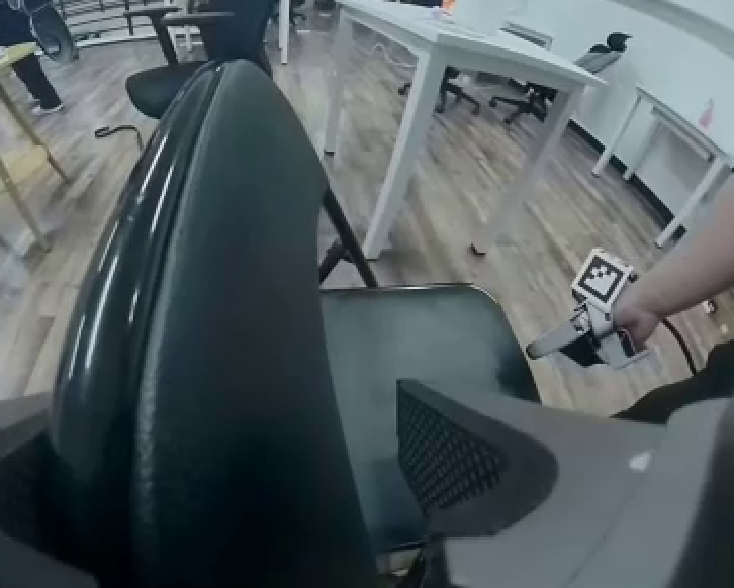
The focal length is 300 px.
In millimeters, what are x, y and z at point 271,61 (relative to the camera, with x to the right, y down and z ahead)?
(-760, -2207, 2296)

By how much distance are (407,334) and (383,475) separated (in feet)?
0.688

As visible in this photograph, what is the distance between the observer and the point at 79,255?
0.772 meters

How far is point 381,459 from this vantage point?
0.394 metres

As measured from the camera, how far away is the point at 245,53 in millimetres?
842

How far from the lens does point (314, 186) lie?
0.257m

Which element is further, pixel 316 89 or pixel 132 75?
pixel 316 89

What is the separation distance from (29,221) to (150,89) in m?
0.692

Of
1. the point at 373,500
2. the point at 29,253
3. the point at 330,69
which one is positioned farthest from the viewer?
the point at 330,69

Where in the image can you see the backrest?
(219, 395)

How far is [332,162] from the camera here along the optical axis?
144.5 centimetres

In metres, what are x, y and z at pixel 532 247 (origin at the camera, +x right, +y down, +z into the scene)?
(0.746, -0.183, 1.383)

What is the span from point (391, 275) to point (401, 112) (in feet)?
4.885

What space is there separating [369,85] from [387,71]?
0.576 meters

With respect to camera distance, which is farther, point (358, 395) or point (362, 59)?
point (362, 59)

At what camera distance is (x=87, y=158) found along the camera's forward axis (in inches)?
41.15

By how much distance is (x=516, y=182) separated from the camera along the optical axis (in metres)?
0.989

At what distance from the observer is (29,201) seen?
79.4 centimetres
